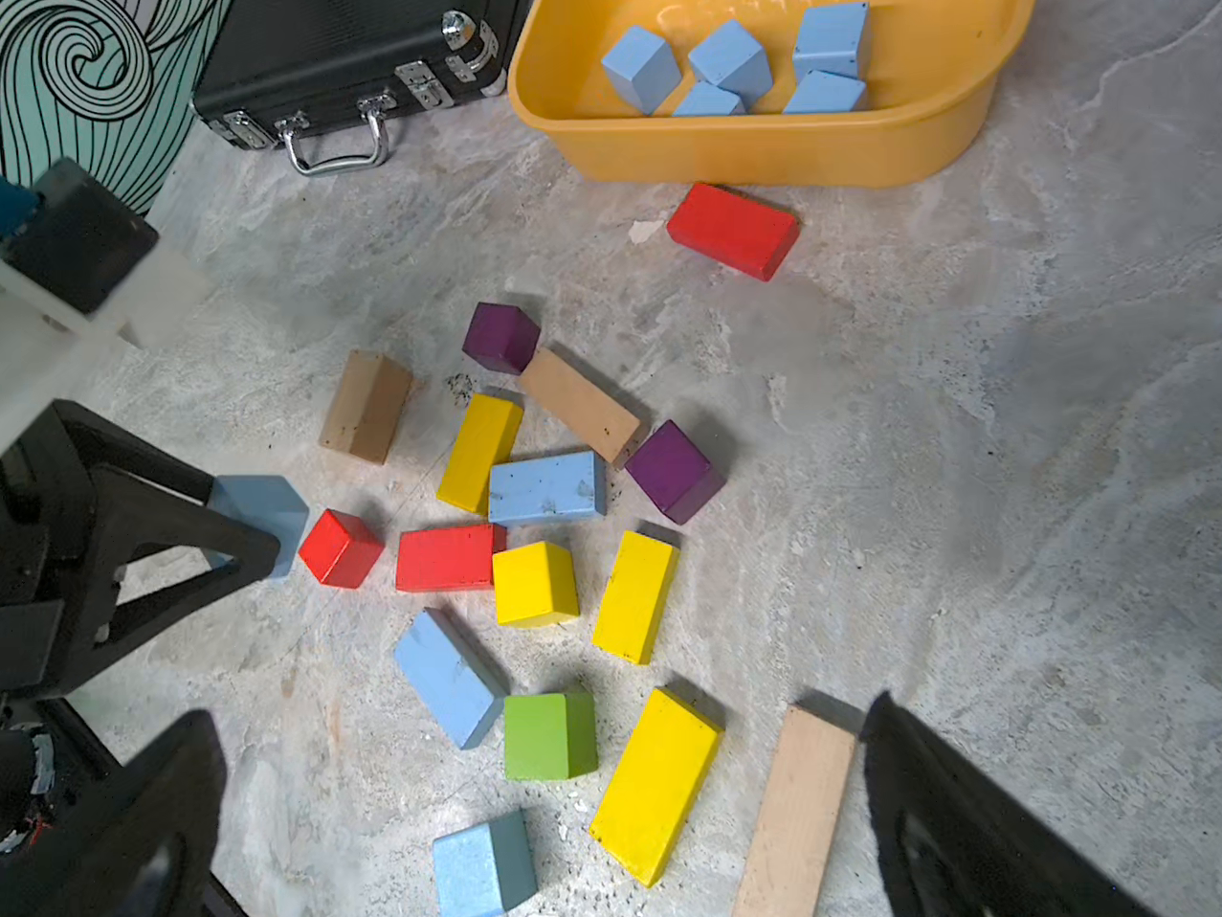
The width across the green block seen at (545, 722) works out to 4cm.
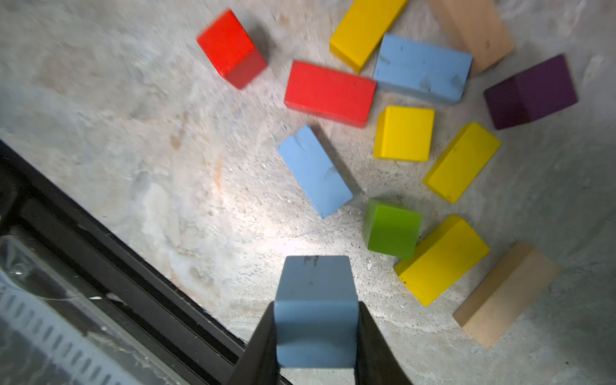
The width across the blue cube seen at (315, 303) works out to 3cm.
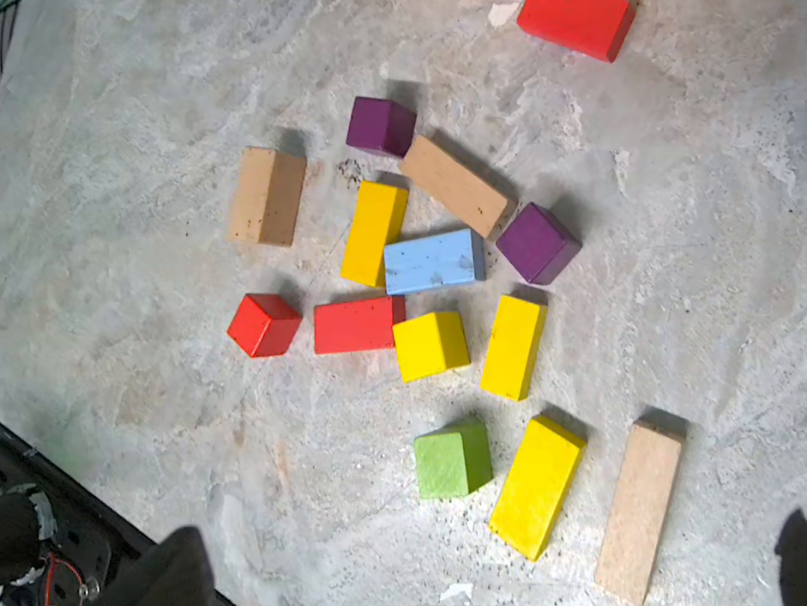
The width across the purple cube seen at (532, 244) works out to 3cm.
